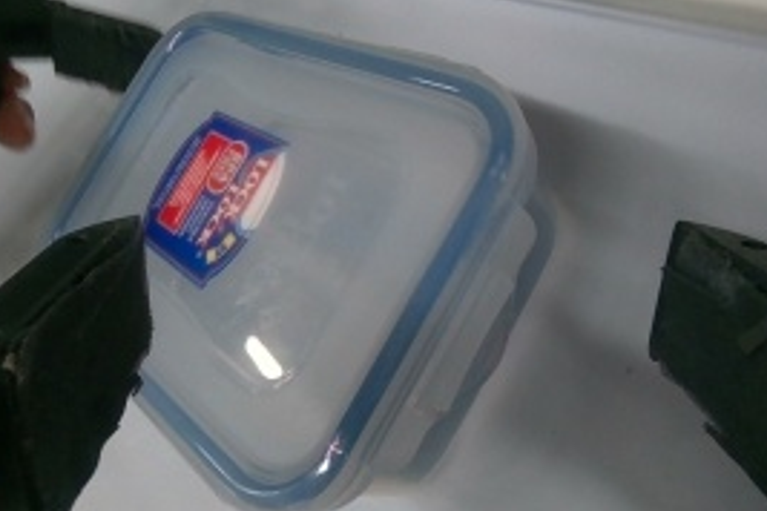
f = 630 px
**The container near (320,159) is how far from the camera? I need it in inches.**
about 5.1in

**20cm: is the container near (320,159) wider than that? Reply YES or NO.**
NO

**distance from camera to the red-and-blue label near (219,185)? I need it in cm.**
about 14.2cm

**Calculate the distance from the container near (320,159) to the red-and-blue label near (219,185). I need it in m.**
about 0.026m

